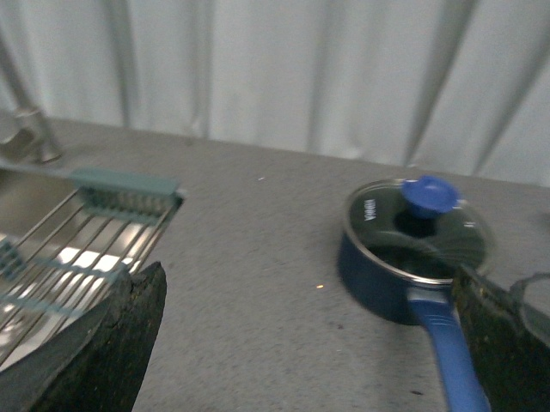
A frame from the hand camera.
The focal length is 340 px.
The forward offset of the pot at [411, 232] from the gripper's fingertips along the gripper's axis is 25 centimetres.
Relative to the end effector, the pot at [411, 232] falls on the right.
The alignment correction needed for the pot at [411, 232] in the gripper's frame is 15 centimetres to the right and 15 centimetres down.
